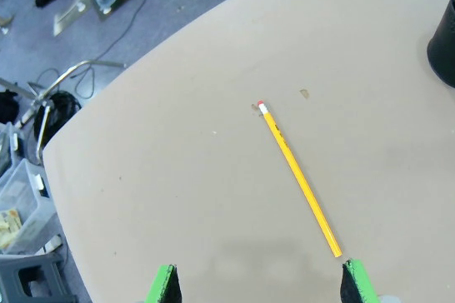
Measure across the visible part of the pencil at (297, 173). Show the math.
Actual size ≈ 18.5 cm
Opposite edges: (261, 101), (339, 256)
Size in pixels = √((339 − 261)² + (256 − 101)²) = 174 px
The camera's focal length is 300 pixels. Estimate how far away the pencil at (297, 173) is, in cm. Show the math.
Depth = focal length × actual size ÷ size in pixels = 300 × 18.5 ÷ 174 = 31.9 cm
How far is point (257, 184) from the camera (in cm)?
32.1
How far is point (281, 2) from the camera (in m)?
0.346
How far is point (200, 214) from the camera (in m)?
0.331
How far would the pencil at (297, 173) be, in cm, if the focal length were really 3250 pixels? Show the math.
Depth = focal length × actual size ÷ size in pixels = 3250 × 18.5 ÷ 174 = 345.5 cm
